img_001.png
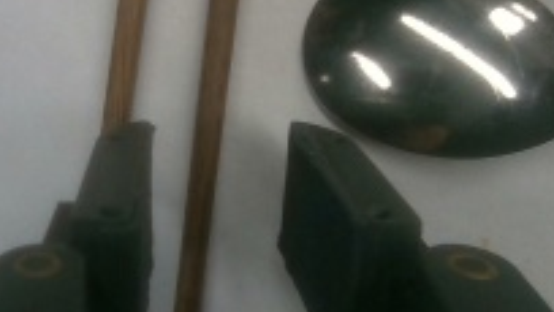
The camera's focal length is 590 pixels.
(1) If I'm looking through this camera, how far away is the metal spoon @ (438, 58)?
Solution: About 122 millimeters
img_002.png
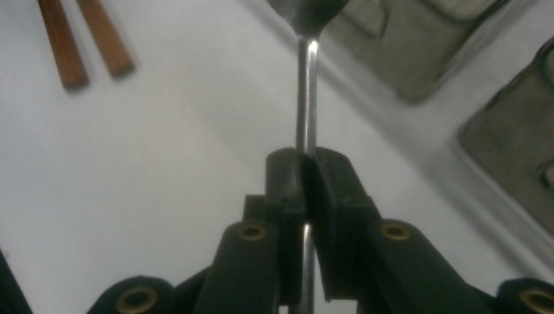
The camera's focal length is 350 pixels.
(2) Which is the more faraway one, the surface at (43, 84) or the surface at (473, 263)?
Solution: The surface at (43, 84)
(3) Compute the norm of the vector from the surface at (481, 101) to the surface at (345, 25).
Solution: About 88 millimeters
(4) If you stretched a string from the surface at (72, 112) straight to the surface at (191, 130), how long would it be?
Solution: About 84 millimeters
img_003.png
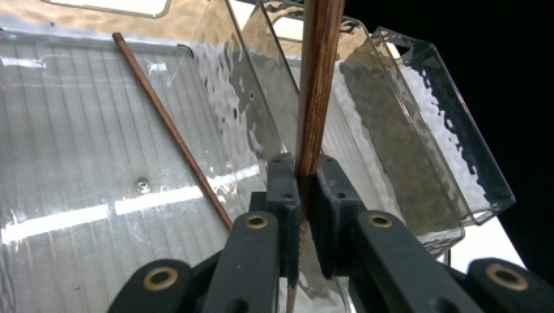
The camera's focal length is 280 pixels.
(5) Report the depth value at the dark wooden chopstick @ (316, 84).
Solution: About 71 millimeters
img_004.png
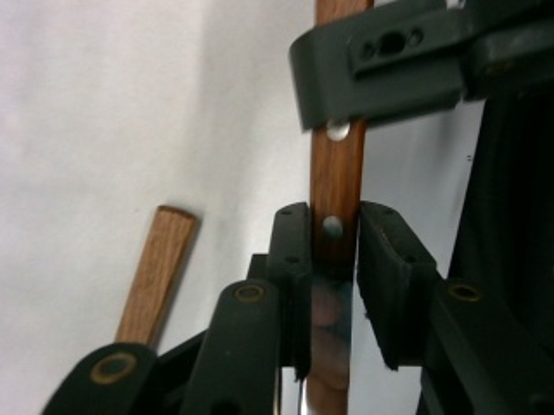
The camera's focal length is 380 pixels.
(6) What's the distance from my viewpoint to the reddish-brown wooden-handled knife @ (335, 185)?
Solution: About 85 millimeters
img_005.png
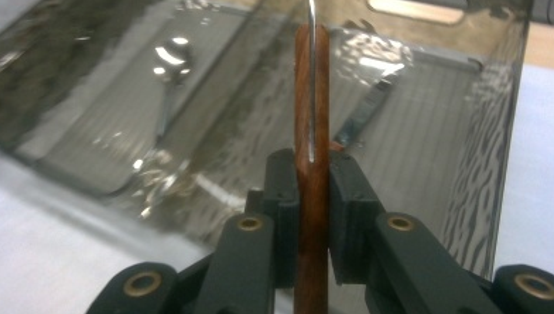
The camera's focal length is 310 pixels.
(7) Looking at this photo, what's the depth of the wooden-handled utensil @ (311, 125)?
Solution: About 95 millimeters
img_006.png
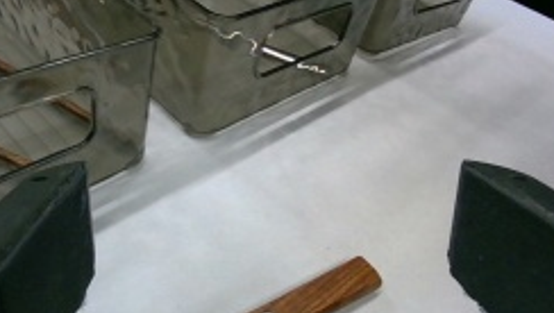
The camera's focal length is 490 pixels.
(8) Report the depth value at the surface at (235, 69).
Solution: About 252 millimeters
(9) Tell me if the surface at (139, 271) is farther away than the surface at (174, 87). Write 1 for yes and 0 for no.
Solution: 0
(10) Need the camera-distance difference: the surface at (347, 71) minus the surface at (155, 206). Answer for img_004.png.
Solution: About -84 millimeters
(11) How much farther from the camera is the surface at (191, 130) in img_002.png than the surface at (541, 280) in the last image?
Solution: 131 millimeters
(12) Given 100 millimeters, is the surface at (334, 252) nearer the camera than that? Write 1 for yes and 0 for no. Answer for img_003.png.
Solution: 1
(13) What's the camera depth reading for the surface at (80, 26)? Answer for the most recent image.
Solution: About 241 millimeters
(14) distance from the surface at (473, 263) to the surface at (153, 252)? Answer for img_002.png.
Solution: About 168 millimeters
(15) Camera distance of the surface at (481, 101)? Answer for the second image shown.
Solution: About 194 millimeters
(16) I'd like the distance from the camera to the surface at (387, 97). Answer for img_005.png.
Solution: About 273 millimeters
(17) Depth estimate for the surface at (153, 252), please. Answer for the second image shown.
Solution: About 193 millimeters
